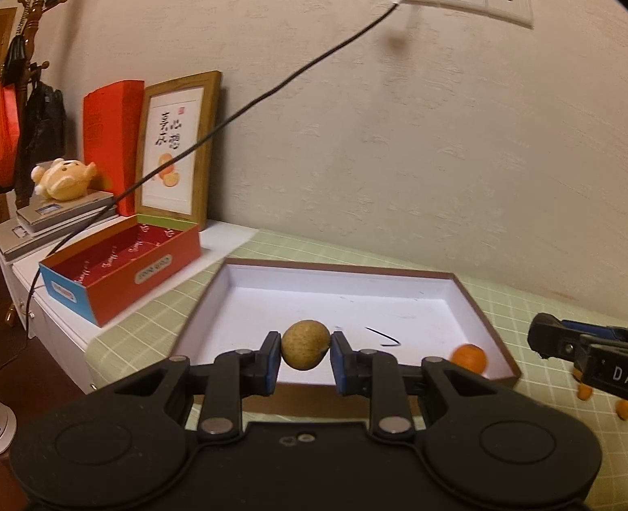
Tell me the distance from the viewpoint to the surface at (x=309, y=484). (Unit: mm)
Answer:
43
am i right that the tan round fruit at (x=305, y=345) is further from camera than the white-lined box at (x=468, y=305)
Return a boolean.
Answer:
False
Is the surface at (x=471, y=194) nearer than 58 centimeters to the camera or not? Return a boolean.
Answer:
True
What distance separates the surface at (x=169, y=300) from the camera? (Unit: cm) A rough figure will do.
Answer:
37
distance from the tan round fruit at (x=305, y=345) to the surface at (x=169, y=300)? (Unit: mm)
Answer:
300
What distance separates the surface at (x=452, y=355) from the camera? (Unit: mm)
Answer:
276
